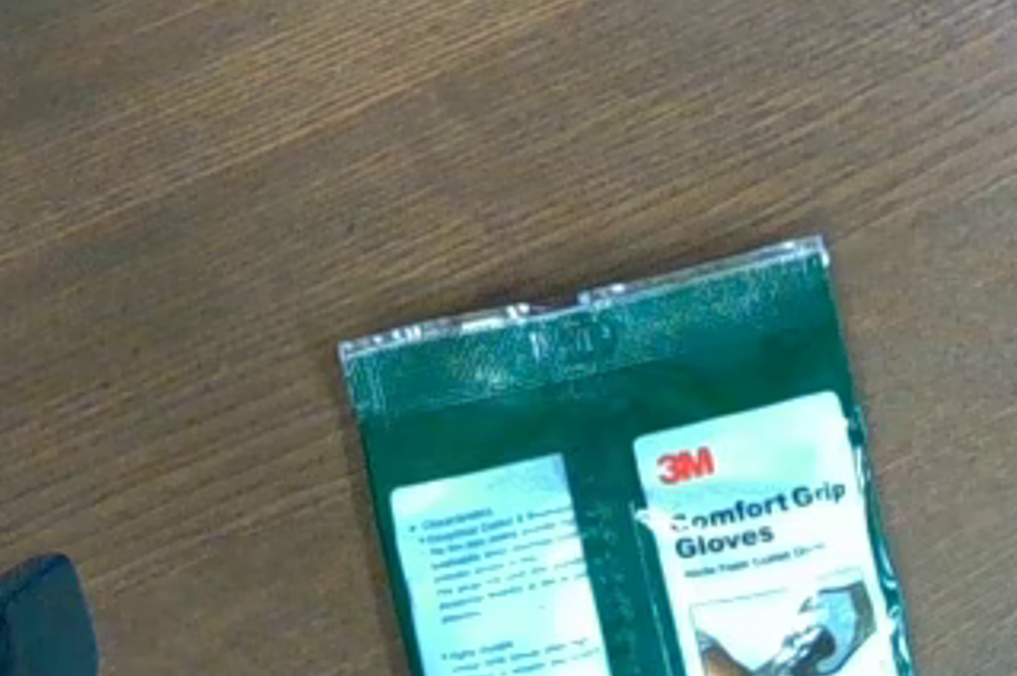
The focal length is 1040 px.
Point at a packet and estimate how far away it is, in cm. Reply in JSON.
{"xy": [645, 578], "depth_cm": 28.5}
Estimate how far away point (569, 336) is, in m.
0.30
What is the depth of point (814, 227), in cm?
31.5
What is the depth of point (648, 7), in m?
0.33
